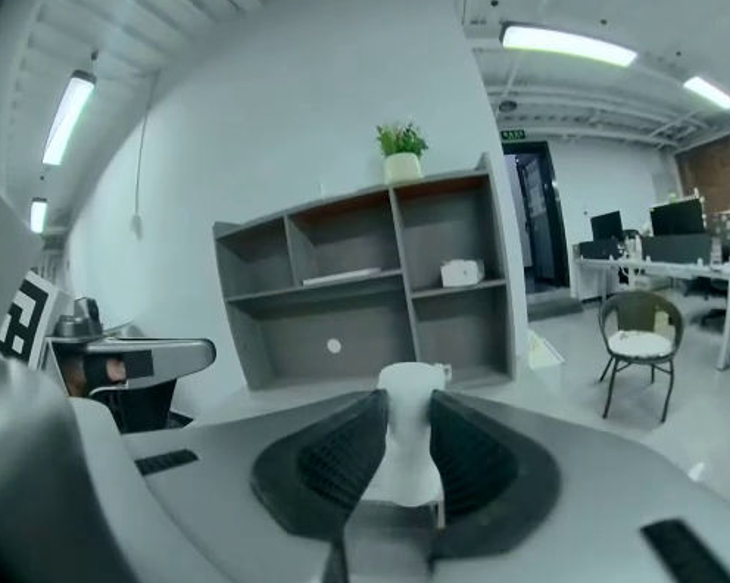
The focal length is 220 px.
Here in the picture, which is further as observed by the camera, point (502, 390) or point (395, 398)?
point (502, 390)

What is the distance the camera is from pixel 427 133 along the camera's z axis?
562 mm

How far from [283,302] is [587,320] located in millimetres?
3181

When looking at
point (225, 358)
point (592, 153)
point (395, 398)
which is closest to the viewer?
point (395, 398)

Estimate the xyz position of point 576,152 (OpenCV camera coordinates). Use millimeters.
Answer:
(2933, -2049, 1957)

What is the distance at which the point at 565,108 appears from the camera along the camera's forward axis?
1528mm

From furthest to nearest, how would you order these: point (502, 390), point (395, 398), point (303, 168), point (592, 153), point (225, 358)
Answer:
point (592, 153)
point (225, 358)
point (303, 168)
point (502, 390)
point (395, 398)

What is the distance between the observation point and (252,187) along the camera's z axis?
2.461 feet

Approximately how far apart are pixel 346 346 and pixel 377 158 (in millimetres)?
608

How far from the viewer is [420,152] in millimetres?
511

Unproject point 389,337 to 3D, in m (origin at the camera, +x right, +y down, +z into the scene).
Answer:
(0.074, 0.147, 0.690)

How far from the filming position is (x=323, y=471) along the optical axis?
0.07 metres

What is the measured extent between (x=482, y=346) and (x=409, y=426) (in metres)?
0.60

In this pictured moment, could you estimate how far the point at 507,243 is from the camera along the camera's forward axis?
54.5 centimetres

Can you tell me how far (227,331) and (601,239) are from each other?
3.58 m

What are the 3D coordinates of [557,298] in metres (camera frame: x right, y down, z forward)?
(2.727, 0.109, 2.447)

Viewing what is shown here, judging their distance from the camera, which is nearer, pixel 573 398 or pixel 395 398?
pixel 395 398

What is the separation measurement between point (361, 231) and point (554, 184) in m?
3.28

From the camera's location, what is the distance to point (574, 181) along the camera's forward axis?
2.06 m

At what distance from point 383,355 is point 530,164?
3701 millimetres

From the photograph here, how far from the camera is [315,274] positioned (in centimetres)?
70.8

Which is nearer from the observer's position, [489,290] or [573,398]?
[489,290]

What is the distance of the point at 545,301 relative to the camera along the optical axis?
2501 mm
